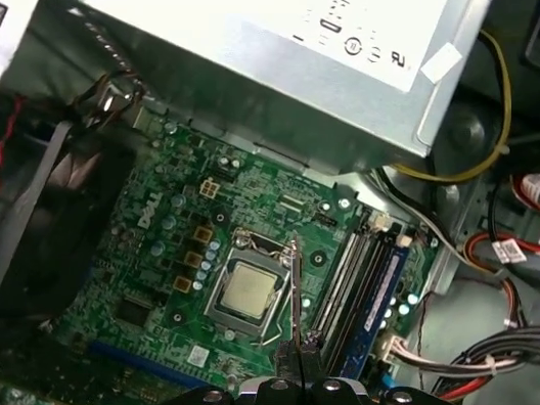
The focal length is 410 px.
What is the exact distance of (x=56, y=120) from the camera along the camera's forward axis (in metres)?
0.14

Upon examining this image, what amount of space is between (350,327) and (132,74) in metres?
0.21

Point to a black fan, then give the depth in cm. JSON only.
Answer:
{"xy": [60, 224], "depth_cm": 17.1}

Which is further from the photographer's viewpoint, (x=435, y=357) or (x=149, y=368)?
(x=435, y=357)

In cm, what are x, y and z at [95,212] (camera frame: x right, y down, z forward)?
(-9.0, 0.5, 20.9)

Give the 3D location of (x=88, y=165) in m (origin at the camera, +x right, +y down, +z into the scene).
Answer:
(-0.084, -0.017, 0.188)

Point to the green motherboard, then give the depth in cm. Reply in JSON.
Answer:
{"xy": [152, 284], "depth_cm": 28.0}

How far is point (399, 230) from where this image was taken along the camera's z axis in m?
0.27

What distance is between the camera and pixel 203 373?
0.28m

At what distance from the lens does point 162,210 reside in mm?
279

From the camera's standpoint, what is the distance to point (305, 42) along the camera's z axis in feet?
0.47

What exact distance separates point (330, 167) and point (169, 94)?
109 millimetres

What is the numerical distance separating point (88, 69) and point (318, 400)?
18.8cm

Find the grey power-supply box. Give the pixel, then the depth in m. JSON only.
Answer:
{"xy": [284, 40], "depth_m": 0.142}

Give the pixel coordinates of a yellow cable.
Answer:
(506,106)

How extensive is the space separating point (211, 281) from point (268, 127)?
123 mm

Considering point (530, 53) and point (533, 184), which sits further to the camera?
point (533, 184)

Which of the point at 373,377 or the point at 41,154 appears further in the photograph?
the point at 373,377

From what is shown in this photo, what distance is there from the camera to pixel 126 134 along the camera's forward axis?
24.7 centimetres

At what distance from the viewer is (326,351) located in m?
0.29

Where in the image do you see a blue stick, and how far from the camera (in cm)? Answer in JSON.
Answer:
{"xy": [385, 284], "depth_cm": 27.0}

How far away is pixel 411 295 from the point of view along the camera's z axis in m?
0.29

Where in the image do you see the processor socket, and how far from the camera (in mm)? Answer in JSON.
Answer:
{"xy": [246, 290], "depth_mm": 279}
